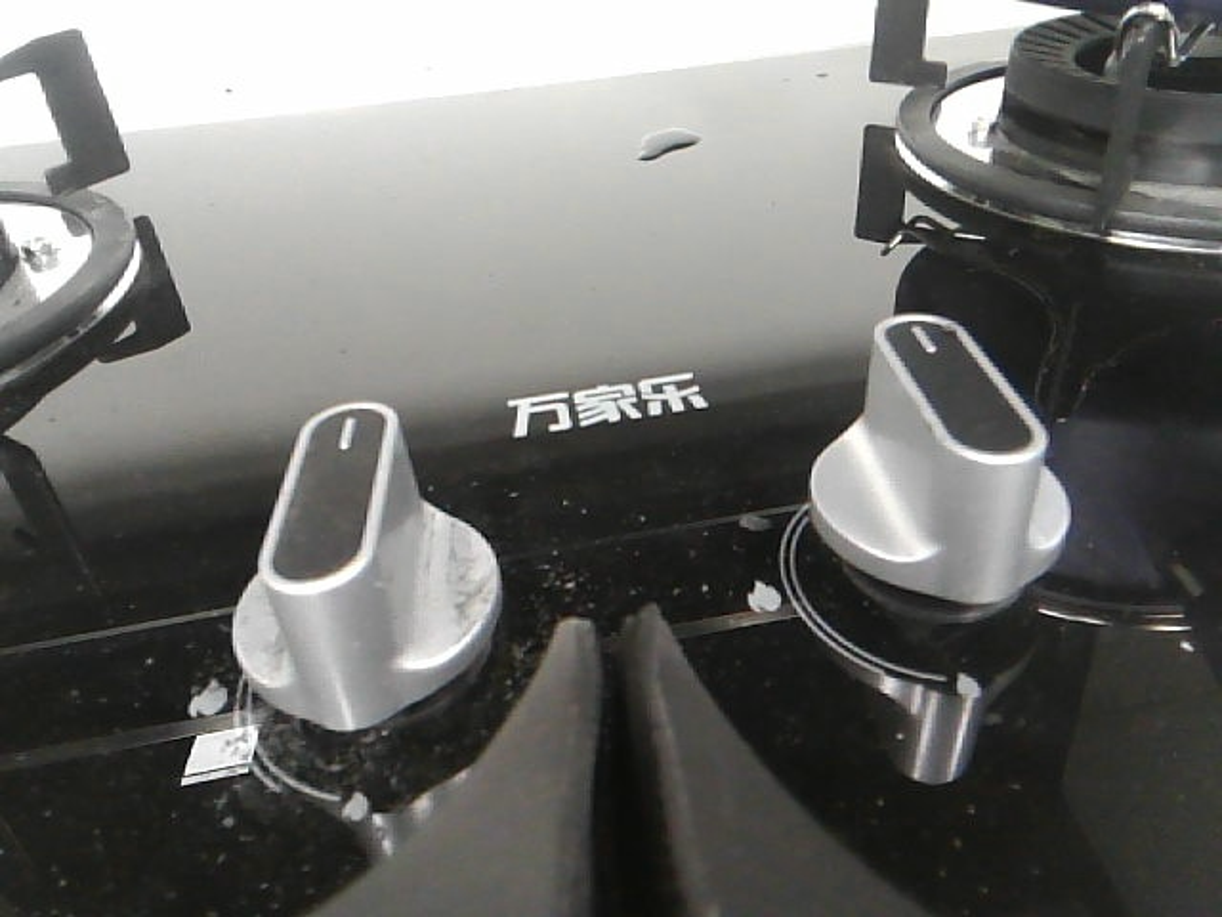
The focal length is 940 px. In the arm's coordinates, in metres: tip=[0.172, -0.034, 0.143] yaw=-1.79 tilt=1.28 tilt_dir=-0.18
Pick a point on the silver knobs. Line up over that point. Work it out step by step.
Silver knobs: pixel (361, 562)
Going straight down, the gripper lands at: (630, 852)
Offset right in the image: about -0.034 m
Offset up in the image: about 0.019 m
Image right, in the arm's axes = (cos(yaw), sin(yaw)) = (cos(-1.79), sin(-1.79)) = (-0.217, -0.976)
Image up, in the arm's axes = (-sin(yaw), cos(yaw)) = (0.976, -0.217)
Move = offset right * image right + offset up * image up = -0.034 * (-0.217, -0.976) + 0.019 * (0.976, -0.217) = (0.026, 0.029) m
Target = tip + move = (0.172, -0.034) + (0.026, 0.029) = (0.198, -0.005) m
Distance to move = sqrt(0.026^2 + 0.029^2) = 0.039 m
Lined up before the move (within 0.02 m)? 0.039 >= 0.02, so no
